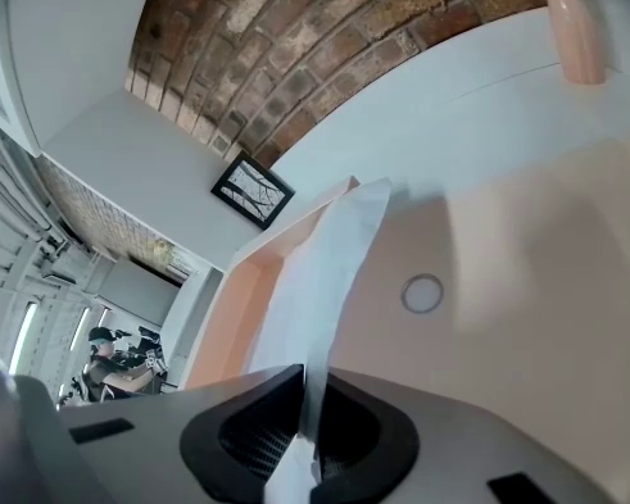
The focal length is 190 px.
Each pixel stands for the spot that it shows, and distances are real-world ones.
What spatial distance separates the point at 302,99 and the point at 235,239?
328 mm

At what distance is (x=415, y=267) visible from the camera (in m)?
0.136

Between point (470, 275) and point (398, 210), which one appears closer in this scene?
point (470, 275)

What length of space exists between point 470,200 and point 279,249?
0.207 metres

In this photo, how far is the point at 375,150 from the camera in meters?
0.299

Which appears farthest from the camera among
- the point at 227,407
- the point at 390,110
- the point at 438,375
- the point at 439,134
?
the point at 390,110

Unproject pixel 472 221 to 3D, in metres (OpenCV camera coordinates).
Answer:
(0.115, -0.025, 0.121)

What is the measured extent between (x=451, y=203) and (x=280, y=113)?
1.322 feet

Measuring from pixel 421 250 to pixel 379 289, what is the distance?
0.146ft

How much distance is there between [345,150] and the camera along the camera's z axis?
0.346 m

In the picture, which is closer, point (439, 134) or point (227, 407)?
point (227, 407)

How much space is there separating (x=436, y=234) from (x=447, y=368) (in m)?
0.096

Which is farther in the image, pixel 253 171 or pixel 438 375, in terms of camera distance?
pixel 253 171

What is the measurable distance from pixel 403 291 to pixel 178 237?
1.231ft

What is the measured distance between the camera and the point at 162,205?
309 millimetres

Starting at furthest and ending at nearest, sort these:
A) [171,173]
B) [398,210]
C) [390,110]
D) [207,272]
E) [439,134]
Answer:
[207,272], [171,173], [390,110], [439,134], [398,210]

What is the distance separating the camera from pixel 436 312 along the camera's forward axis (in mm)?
107

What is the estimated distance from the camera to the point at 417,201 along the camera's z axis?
0.561 feet

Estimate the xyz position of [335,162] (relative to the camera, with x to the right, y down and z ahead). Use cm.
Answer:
(4.1, -17.8, 37.0)

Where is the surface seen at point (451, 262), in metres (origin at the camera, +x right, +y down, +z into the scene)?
(0.093, 0.005, 0.118)

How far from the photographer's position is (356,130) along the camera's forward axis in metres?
0.311

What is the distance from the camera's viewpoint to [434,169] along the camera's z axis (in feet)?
0.584

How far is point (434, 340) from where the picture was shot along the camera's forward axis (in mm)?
98
